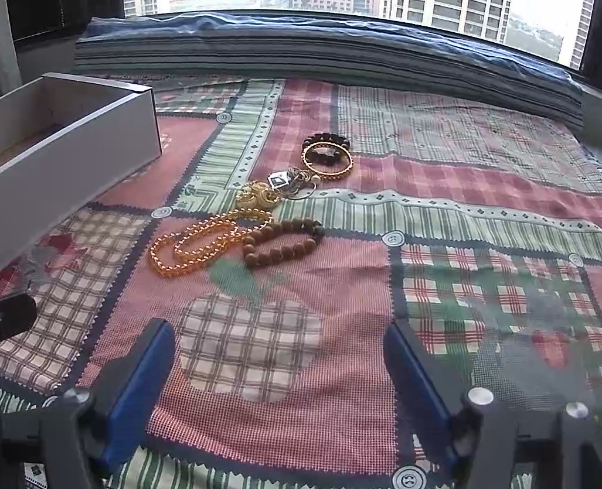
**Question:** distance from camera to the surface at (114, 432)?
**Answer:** The depth is 65 millimetres.

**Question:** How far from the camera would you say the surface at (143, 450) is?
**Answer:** Maybe 193 millimetres.

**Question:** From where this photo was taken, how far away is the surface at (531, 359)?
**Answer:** 254 millimetres, roughly.

